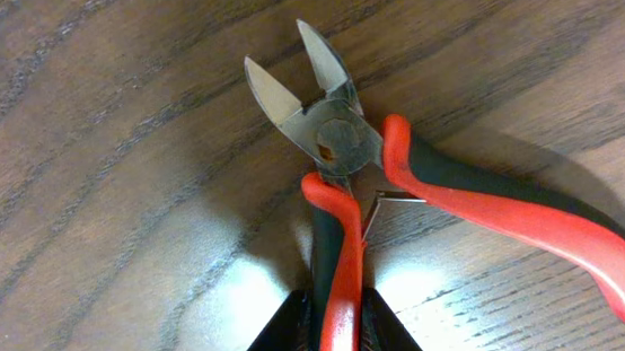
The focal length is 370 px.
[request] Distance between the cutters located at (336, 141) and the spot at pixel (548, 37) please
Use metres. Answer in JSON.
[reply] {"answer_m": 0.047}
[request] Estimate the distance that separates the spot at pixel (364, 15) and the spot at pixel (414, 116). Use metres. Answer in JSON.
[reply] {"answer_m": 0.023}
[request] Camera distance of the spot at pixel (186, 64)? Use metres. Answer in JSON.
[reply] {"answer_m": 0.076}
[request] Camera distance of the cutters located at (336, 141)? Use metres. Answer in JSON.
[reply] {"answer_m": 0.074}
